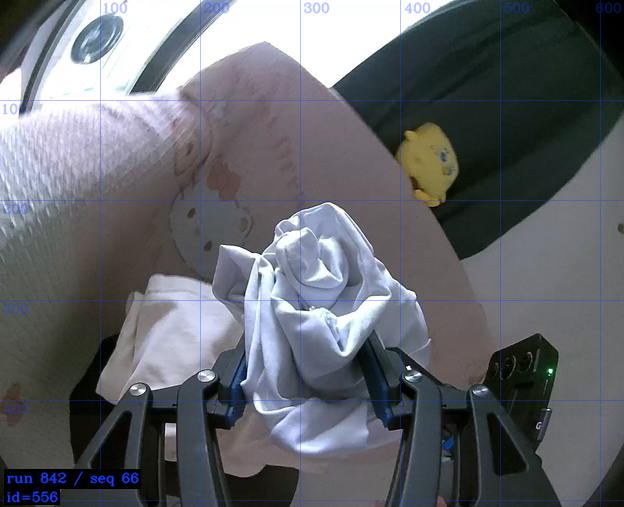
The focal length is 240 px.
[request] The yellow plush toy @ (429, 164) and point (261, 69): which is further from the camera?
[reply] yellow plush toy @ (429, 164)
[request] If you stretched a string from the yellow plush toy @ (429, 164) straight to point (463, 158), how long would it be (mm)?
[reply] 130
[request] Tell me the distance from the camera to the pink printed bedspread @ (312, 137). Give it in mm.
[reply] 394
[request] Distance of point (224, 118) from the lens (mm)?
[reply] 322
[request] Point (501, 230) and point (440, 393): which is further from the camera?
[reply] point (501, 230)
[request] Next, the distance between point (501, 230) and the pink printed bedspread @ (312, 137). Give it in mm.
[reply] 604
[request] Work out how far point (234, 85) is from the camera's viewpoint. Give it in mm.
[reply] 299
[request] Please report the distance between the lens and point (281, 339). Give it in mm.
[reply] 95
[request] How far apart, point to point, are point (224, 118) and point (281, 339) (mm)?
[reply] 370
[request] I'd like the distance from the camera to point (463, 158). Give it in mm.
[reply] 475
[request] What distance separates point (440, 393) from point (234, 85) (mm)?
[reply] 439
